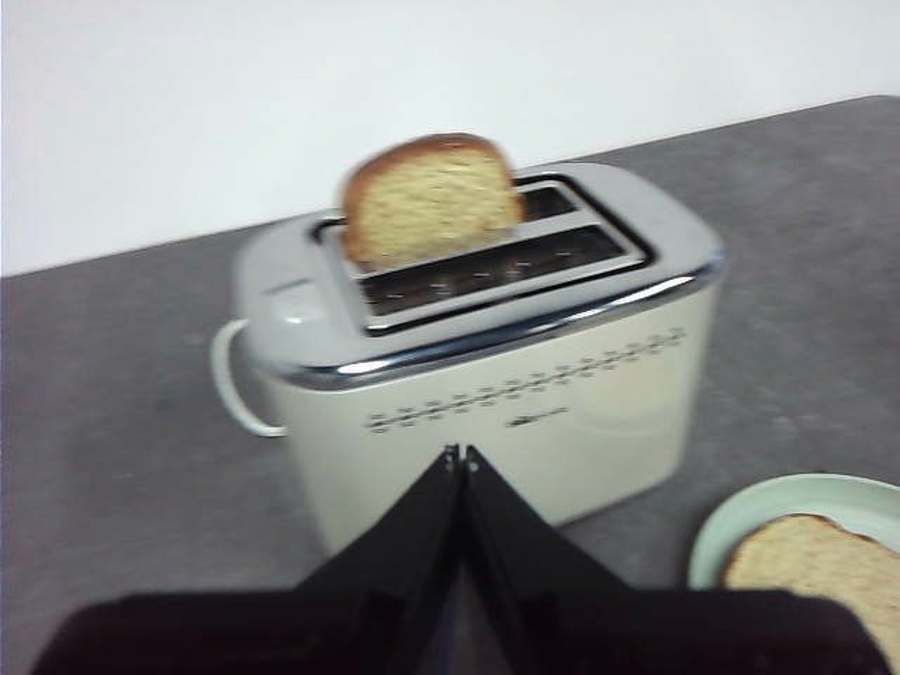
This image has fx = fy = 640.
Q: Imagine sliding the toaster at (544, 348) to where the bread at (439, 196) is: how far left/right, up/down and forward/back does it go, by the camera's axes? (in millimeters) Positive means right and up and forward. Answer in JSON.
A: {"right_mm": -50, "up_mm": 82, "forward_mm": 56}
Q: In the photo, is the plate at (864, 505) further right or further left than the bread? Answer in JSON.
A: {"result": "right"}
Q: Is the bread broader than 30 mm? Answer in JSON.
A: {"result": true}
Q: For reaching the plate at (864, 505), does the toaster go up or down in the picture? Answer in JSON.
A: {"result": "down"}
